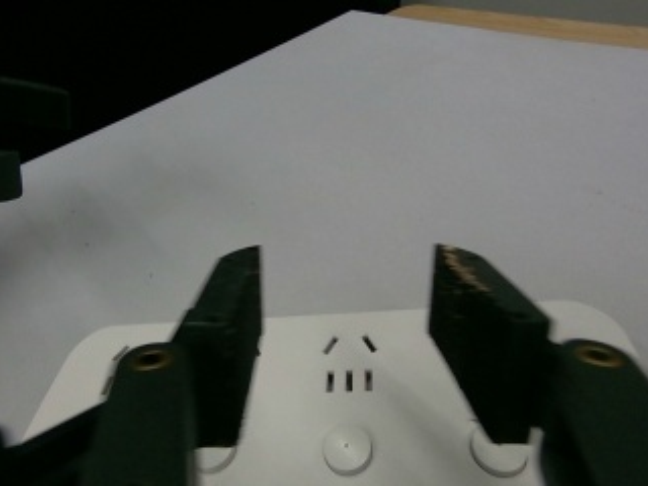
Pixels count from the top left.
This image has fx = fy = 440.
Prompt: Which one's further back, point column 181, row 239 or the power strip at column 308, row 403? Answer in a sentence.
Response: Of point column 181, row 239 and the power strip at column 308, row 403, the more distant from the viewpoint is point column 181, row 239.

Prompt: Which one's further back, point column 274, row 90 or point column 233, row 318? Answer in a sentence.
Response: Of point column 274, row 90 and point column 233, row 318, the more distant from the viewpoint is point column 274, row 90.

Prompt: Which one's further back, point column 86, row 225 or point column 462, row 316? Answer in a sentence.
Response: Of point column 86, row 225 and point column 462, row 316, the more distant from the viewpoint is point column 86, row 225.

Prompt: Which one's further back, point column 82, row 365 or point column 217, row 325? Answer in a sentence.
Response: Of point column 82, row 365 and point column 217, row 325, the more distant from the viewpoint is point column 82, row 365.

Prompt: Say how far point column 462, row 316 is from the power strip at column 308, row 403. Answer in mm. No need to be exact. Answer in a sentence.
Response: Taking depth into account, point column 462, row 316 and the power strip at column 308, row 403 are 77 mm apart.

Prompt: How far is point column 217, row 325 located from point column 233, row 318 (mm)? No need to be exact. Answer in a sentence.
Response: The distance of point column 217, row 325 from point column 233, row 318 is about 4 mm.

